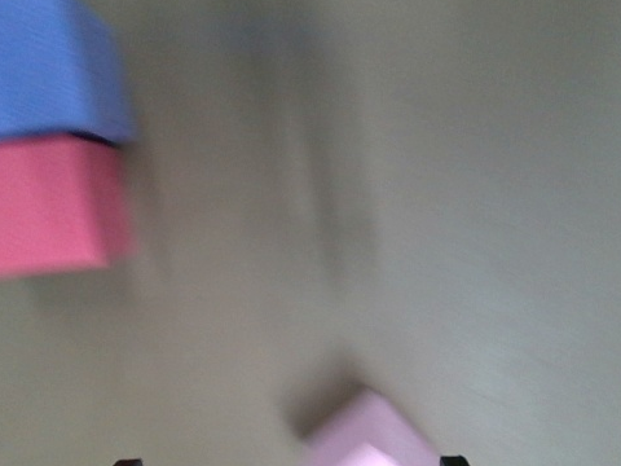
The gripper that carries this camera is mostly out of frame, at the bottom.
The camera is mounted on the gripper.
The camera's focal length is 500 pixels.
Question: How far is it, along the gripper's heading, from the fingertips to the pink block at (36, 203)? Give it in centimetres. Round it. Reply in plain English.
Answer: The axial distance from the jaws to the pink block at (36, 203) is 8cm.

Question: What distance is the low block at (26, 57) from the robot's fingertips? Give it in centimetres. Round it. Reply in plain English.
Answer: The separation between the fingertips and the low block at (26, 57) measures 20cm.

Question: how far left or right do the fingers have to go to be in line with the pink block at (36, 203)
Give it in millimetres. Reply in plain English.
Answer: Taken left-right from the claw, the pink block at (36, 203) is located 121mm to the left.

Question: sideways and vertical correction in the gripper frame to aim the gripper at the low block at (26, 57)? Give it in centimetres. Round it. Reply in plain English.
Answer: To line the gripper up with the low block at (26, 57) in its own frame, it should move 12cm to the left and 15cm up.

